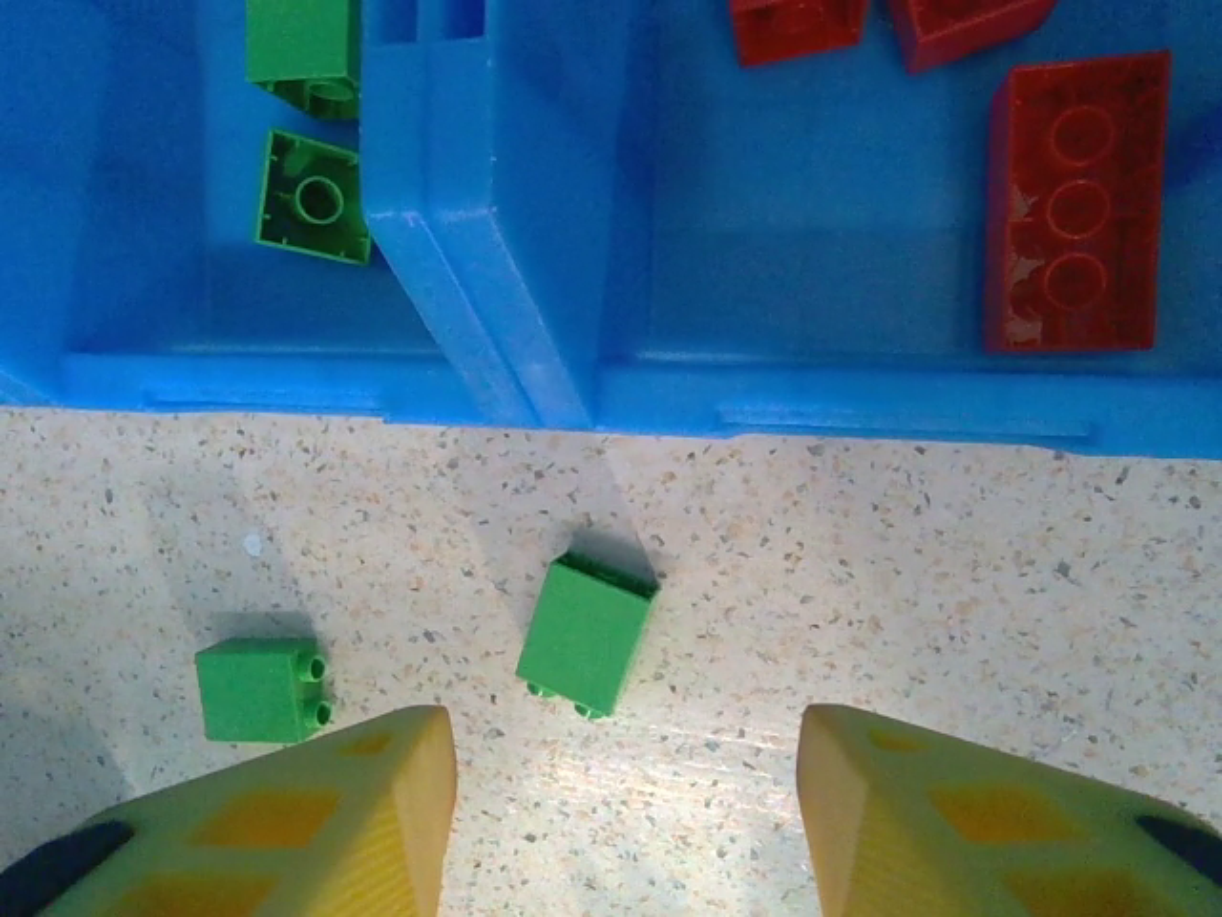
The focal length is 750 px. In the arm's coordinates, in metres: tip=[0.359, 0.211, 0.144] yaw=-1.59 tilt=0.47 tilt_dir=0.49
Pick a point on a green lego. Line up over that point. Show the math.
Green lego: at (260, 686)
Spot straight below the gripper: (729, 559)
Error right in the picture ~ -0.153 m
Error up in the picture ~ -0.046 m
Picture right, in the arm's axes = (cos(yaw), sin(yaw)) = (cos(-1.59), sin(-1.59)) = (-0.019, -1.000)
Picture up, in the arm's axes = (-sin(yaw), cos(yaw)) = (1.000, -0.019)
Move = error right * picture right + error up * picture up = -0.153 * (-0.019, -1.000) + (-0.046) * (1.000, -0.019) = (-0.043, 0.154) m
Target = tip + move = (0.359, 0.211) + (-0.043, 0.154) = (0.316, 0.365) m
Distance to move = sqrt((-0.043)**2 + 0.154**2) = 0.160 m
Lined up to begin with (within 0.02 m)? 0.160 >= 0.02, so no
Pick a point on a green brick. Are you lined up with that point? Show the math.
Green brick: at (312, 214)
Spot straight below the gripper: (729, 559)
Error right in the picture ~ -0.118 m
Error up in the picture ~ 0.102 m
Picture right, in the arm's axes = (cos(yaw), sin(yaw)) = (cos(-1.59), sin(-1.59)) = (-0.019, -1.000)
Picture up, in the arm's axes = (-sin(yaw), cos(yaw)) = (1.000, -0.019)
Move = error right * picture right + error up * picture up = -0.118 * (-0.019, -1.000) + 0.102 * (1.000, -0.019) = (0.104, 0.116) m
Target = tip + move = (0.359, 0.211) + (0.104, 0.116) = (0.463, 0.327) m
Distance to move = sqrt(0.104**2 + 0.116**2) = 0.156 m
Lined up (within 0.02 m)? 0.156 >= 0.02, so no
